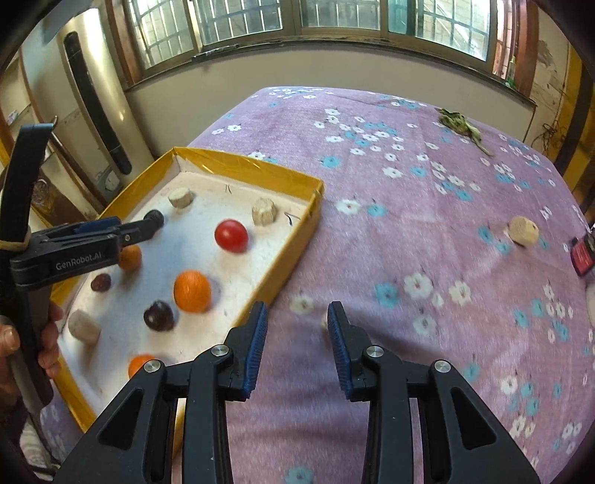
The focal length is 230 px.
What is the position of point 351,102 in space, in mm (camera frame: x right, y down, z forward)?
(120, -310, 407)

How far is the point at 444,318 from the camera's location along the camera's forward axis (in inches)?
6.12

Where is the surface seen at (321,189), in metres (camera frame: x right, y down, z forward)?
(0.023, -0.053, 0.200)

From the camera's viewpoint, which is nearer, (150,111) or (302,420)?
(302,420)

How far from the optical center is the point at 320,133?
0.332m

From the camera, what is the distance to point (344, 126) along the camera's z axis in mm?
340

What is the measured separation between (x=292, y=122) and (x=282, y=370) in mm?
370

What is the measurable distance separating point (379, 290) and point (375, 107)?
40.8 centimetres

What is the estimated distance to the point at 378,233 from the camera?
0.212m

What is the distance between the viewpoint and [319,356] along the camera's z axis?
0.156m

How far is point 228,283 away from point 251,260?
0.098ft

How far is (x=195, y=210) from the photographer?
0.247 metres

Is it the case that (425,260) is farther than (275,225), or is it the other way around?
(275,225)

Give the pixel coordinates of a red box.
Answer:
(582, 255)

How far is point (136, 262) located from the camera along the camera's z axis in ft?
0.653

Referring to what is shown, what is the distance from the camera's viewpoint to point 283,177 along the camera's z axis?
22.7 cm

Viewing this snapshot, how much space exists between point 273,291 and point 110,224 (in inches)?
7.42

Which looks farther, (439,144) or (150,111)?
(150,111)
